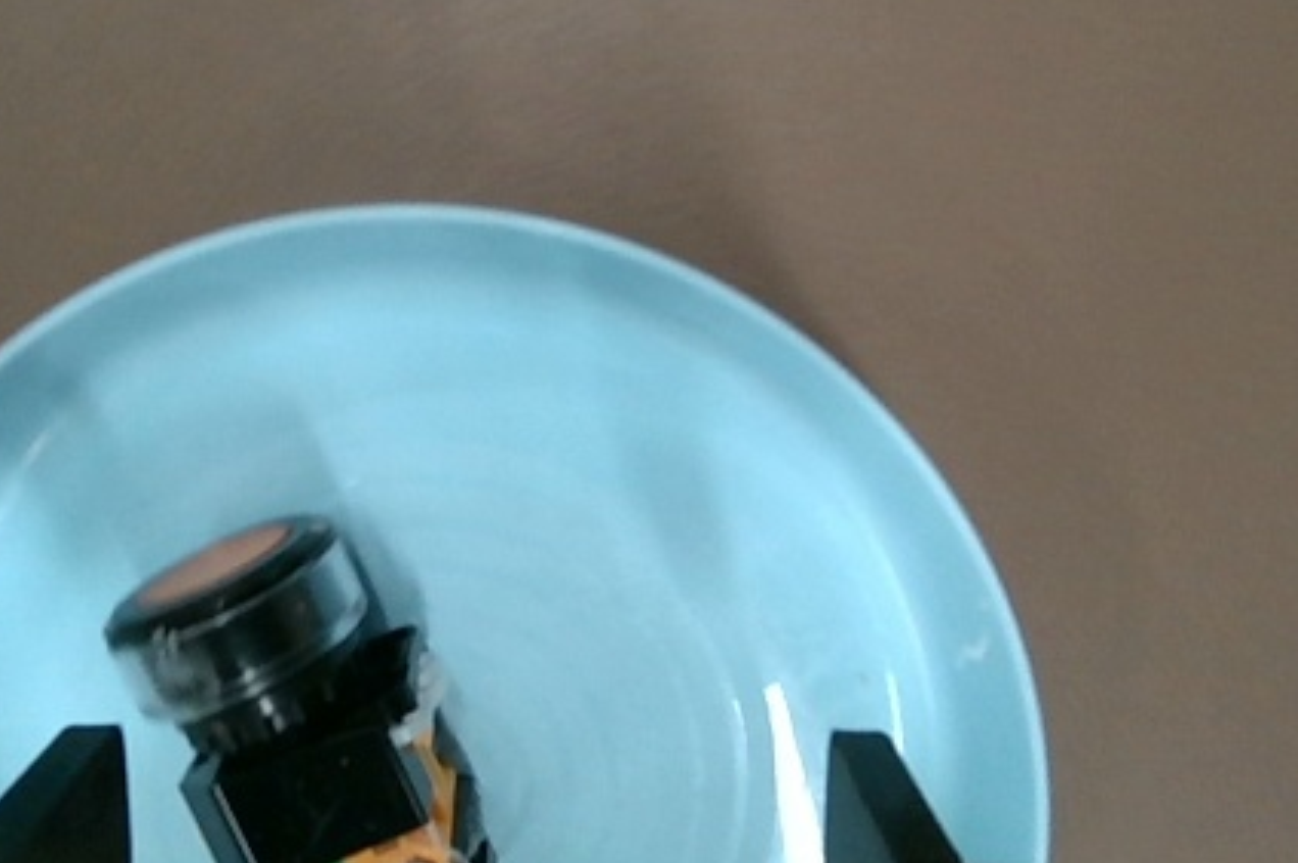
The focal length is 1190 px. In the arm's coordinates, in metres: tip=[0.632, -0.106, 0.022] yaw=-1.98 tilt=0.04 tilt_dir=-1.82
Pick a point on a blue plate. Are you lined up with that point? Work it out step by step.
Blue plate: at (681, 561)
Spot straight below the gripper: (481, 726)
Offset right in the picture ≈ 0.032 m
Offset up in the picture ≈ 0.027 m
Picture right, in the arm's axes = (cos(yaw), sin(yaw)) = (cos(-1.98), sin(-1.98)) = (-0.398, -0.917)
Picture up, in the arm's axes = (-sin(yaw), cos(yaw)) = (0.917, -0.398)
Move = offset right * picture right + offset up * picture up = 0.032 * (-0.398, -0.917) + 0.027 * (0.917, -0.398) = (0.012, -0.040) m
Target = tip + move = (0.632, -0.106) + (0.012, -0.040) = (0.644, -0.146) m
Distance to move = sqrt(0.012^2 + (-0.040)^2) = 0.042 m
Lined up (within 0.02 m)? 0.042 >= 0.02, so no
